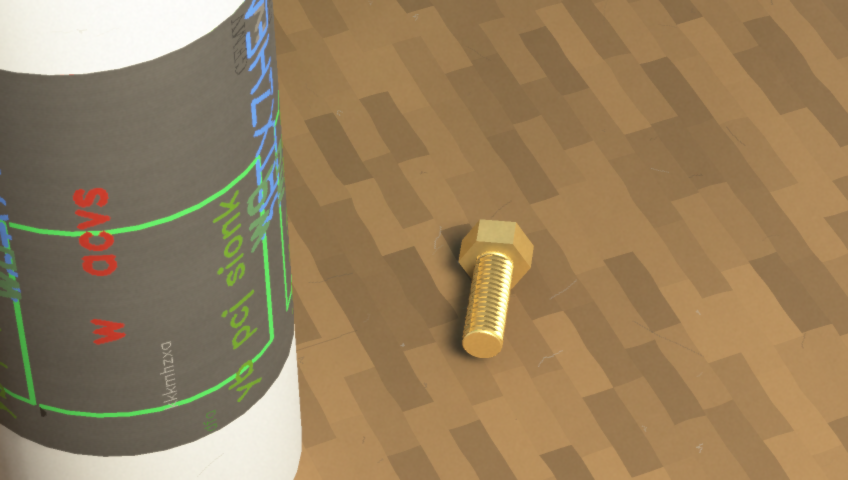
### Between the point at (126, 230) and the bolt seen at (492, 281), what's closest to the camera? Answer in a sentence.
Between the point at (126, 230) and the bolt seen at (492, 281), the lens is nearest to the point at (126, 230).

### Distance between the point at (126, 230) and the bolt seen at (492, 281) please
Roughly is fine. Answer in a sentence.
The point at (126, 230) and the bolt seen at (492, 281) sit about 14 cm from each other.

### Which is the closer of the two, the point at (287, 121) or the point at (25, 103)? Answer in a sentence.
For the point at (287, 121) versus the point at (25, 103), closer to the camera is the point at (25, 103).

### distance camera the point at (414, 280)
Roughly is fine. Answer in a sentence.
The z-distance from the camera to the point at (414, 280) is 70 cm.

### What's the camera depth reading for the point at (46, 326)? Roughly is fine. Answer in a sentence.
The distance from the camera to the point at (46, 326) is 58 cm.

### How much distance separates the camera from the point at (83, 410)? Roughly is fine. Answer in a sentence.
The point at (83, 410) has a depth from the camera of 60 cm.

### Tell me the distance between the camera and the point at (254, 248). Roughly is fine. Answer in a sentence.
From the lens, the point at (254, 248) is about 59 cm away.

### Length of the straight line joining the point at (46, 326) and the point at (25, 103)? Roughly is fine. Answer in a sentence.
The distance from the point at (46, 326) to the point at (25, 103) is 6 cm.

